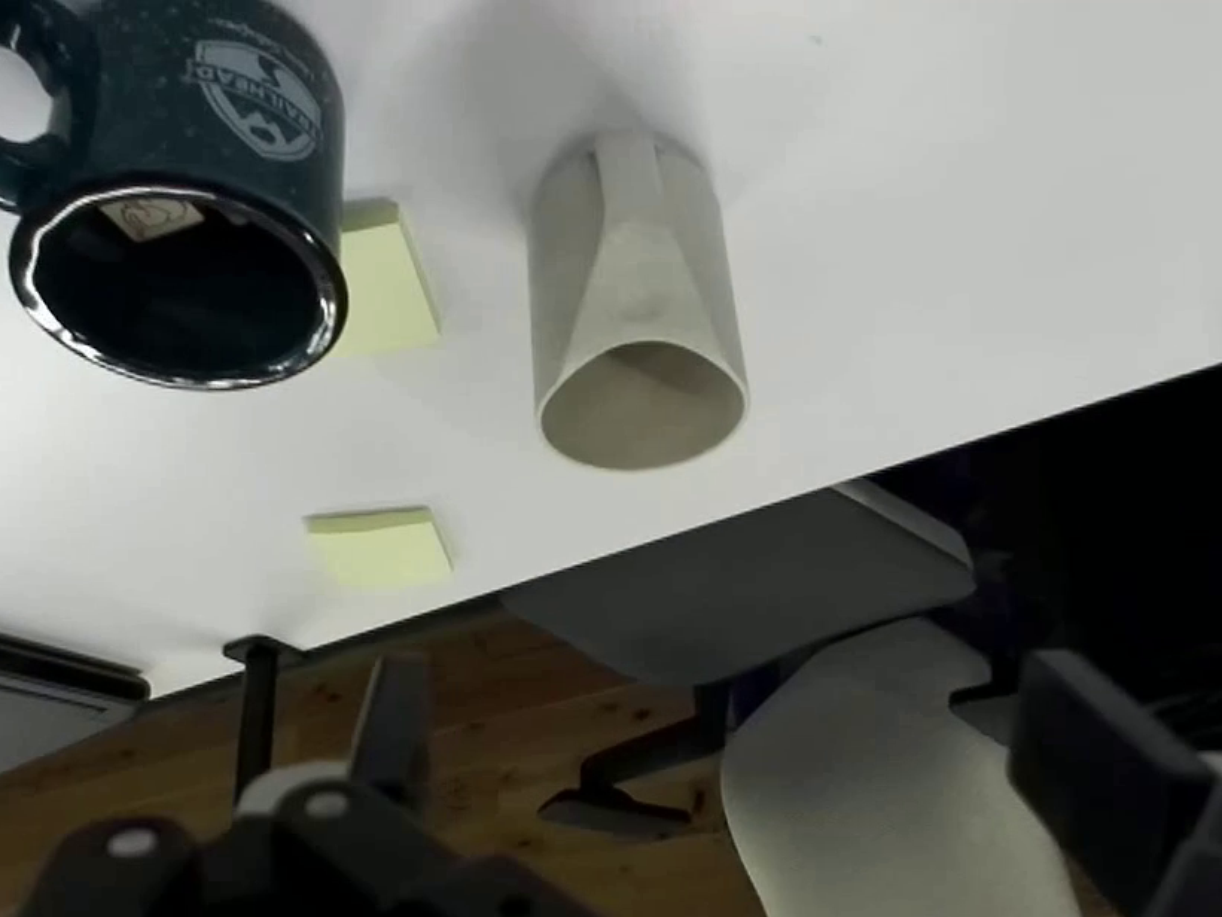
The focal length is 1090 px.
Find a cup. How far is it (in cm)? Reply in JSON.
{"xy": [633, 307], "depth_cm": 36.8}
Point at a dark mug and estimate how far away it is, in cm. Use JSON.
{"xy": [170, 191], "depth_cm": 30.7}
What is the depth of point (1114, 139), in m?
0.43
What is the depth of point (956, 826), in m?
1.33
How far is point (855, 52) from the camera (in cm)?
38.8
